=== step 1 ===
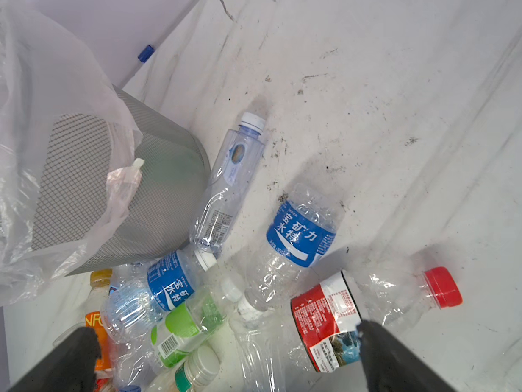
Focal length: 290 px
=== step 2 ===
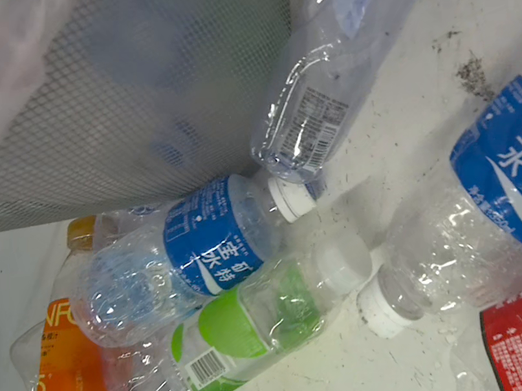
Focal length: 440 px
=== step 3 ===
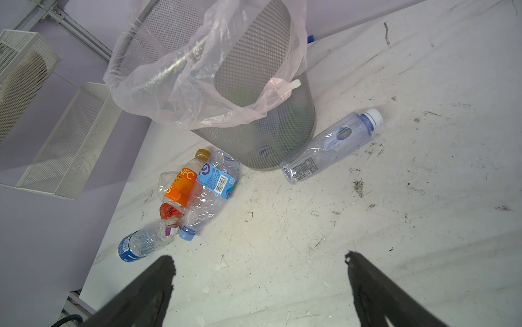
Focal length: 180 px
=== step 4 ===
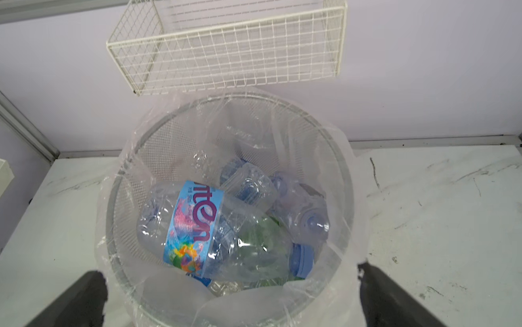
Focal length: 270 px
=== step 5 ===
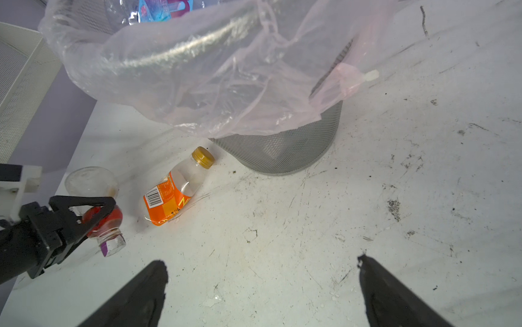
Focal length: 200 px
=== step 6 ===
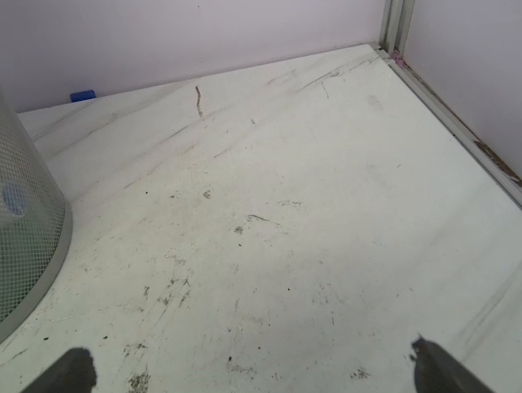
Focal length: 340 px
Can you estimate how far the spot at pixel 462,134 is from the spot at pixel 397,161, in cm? As the crow flies, the spot at pixel 397,161 to the spot at pixel 462,134 is 10.9 cm.
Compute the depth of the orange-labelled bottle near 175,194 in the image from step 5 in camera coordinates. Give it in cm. Relative to the camera, the orange-labelled bottle near 175,194 in the image from step 5 sits at a depth of 36.6 cm.
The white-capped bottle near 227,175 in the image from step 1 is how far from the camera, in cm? The distance between the lens and the white-capped bottle near 227,175 in the image from step 1 is 37.6 cm.
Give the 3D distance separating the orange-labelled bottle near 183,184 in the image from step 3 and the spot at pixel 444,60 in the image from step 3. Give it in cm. A straight line from the orange-labelled bottle near 183,184 in the image from step 3 to the spot at pixel 444,60 in the image from step 3 would be 55.1 cm long.
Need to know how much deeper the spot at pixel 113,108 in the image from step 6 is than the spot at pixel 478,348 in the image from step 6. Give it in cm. Subtracting the depth of the spot at pixel 478,348 in the image from step 6 from that of the spot at pixel 113,108 in the image from step 6 gives 20.9 cm.
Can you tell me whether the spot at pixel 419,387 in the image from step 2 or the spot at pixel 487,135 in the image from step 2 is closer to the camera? Comparing the spot at pixel 419,387 in the image from step 2 and the spot at pixel 487,135 in the image from step 2, the smaller distance from the camera belongs to the spot at pixel 487,135 in the image from step 2.
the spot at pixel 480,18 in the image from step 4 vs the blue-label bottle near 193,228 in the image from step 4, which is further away For the spot at pixel 480,18 in the image from step 4 versus the blue-label bottle near 193,228 in the image from step 4, the deeper object is the spot at pixel 480,18 in the image from step 4.
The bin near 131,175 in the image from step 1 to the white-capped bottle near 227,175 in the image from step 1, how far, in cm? The direct distance between the bin near 131,175 in the image from step 1 and the white-capped bottle near 227,175 in the image from step 1 works out to 14.0 cm.
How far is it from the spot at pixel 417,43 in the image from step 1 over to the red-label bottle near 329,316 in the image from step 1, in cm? The distance from the spot at pixel 417,43 in the image from step 1 to the red-label bottle near 329,316 in the image from step 1 is 30.0 cm.
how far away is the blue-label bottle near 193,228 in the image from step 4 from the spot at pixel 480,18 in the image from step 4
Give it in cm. The direct distance between the spot at pixel 480,18 in the image from step 4 and the blue-label bottle near 193,228 in the image from step 4 works out to 51.9 cm.
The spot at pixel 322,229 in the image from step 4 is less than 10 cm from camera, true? nope
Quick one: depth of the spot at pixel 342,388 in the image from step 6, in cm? The camera sees the spot at pixel 342,388 in the image from step 6 at a depth of 24.2 cm.
